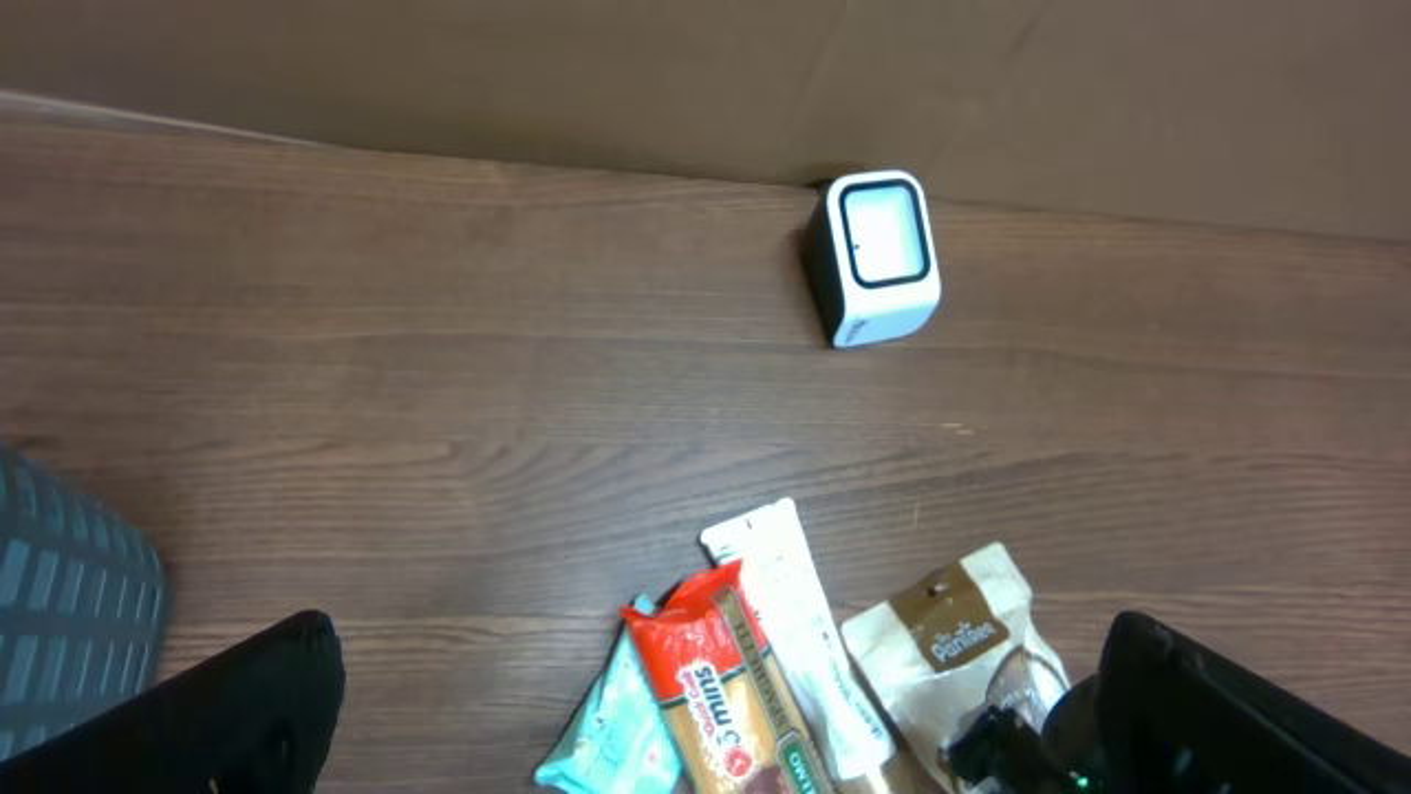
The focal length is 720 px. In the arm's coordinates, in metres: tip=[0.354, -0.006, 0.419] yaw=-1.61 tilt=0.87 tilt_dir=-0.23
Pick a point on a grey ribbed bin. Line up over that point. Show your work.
Grey ribbed bin: at (84, 607)
Going straight down, the gripper lands at: (566, 682)
Offset right in the image ≈ -0.245 m
Offset up in the image ≈ 0.030 m
Image right, in the arm's axes = (cos(yaw), sin(yaw)) = (cos(-1.61), sin(-1.61)) = (-0.039, -0.999)
Image up, in the arm's axes = (-sin(yaw), cos(yaw)) = (0.999, -0.039)
Move = offset right · image right + offset up · image up = -0.245 · (-0.039, -0.999) + 0.030 · (0.999, -0.039) = (0.040, 0.244) m
Goal = tip + move = (0.354, -0.006) + (0.040, 0.244) = (0.394, 0.238) m
Distance to move = √(0.040² + 0.244²) = 0.247 m
Lined up before moving (within 0.02 m)? 0.247 ≥ 0.02, so no
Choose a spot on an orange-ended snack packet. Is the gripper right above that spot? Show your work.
Orange-ended snack packet: at (733, 715)
Going straight down, the gripper lands at: (566, 682)
Offset right in the image ≈ 0.104 m
Offset up in the image ≈ -0.019 m
Image right, in the arm's axes = (cos(yaw), sin(yaw)) = (cos(-1.61), sin(-1.61)) = (-0.039, -0.999)
Image up, in the arm's axes = (-sin(yaw), cos(yaw)) = (0.999, -0.039)
Move = offset right · image right + offset up · image up = 0.104 · (-0.039, -0.999) + (-0.019) · (0.999, -0.039) = (-0.023, -0.103) m
Goal = tip + move = (0.354, -0.006) + (-0.023, -0.103) = (0.331, -0.109) m
Distance to move = √((-0.023)² + (-0.103)²) = 0.106 m
Lined up (within 0.02 m)? 0.106 ≥ 0.02, so no
